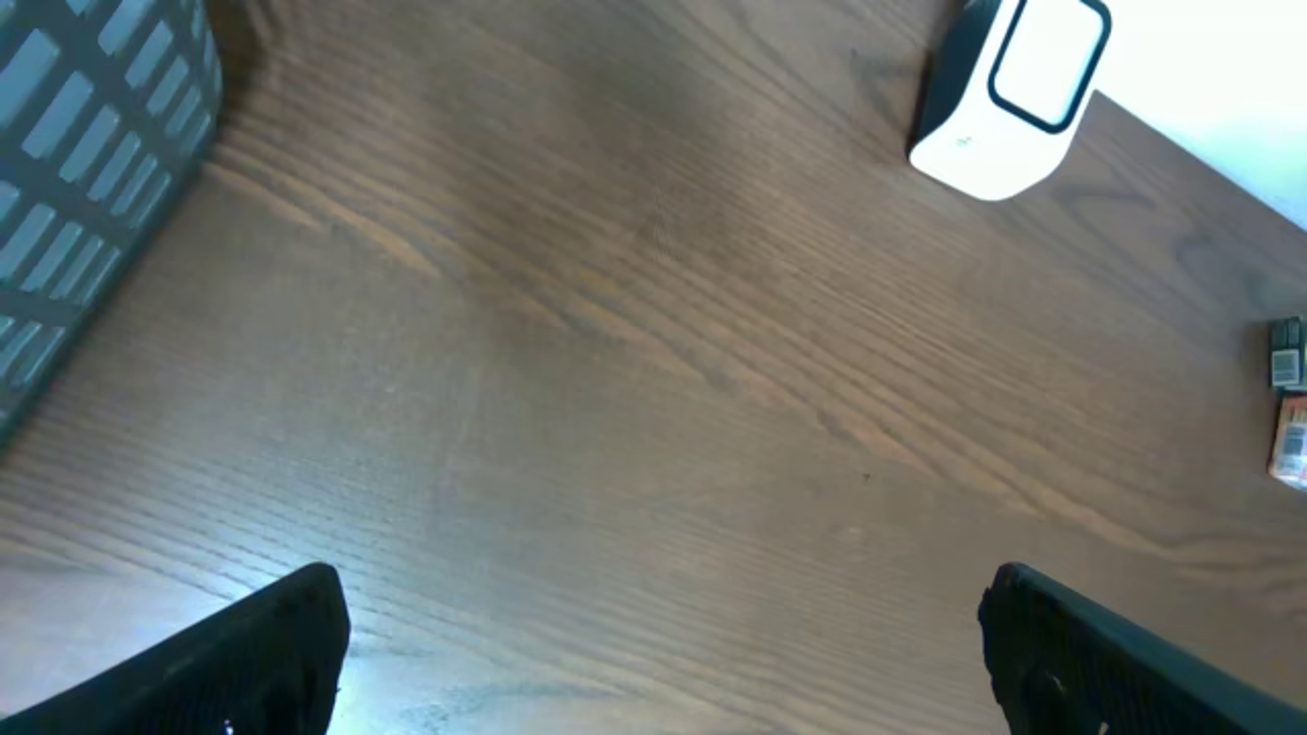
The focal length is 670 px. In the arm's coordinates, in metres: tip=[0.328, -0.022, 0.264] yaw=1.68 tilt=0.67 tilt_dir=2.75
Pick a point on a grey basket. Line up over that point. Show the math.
Grey basket: at (82, 184)
Where the gripper would land: (468, 486)
Error right in the image ≈ -0.137 m
Error up in the image ≈ 0.105 m
Image right, in the arm's axes = (cos(yaw), sin(yaw)) = (cos(1.68), sin(1.68)) = (-0.109, 0.994)
Image up, in the arm's axes = (-sin(yaw), cos(yaw)) = (-0.994, -0.109)
Move = error right * image right + error up * image up = -0.137 * (-0.109, 0.994) + 0.105 * (-0.994, -0.109) = (-0.089, -0.148) m
Target = tip + move = (0.328, -0.022) + (-0.089, -0.148) = (0.239, -0.170) m
Length of the move = sqrt((-0.089)^2 + (-0.148)^2) = 0.173 m
Already lined up (within 0.02 m)? 0.173 >= 0.02, so no
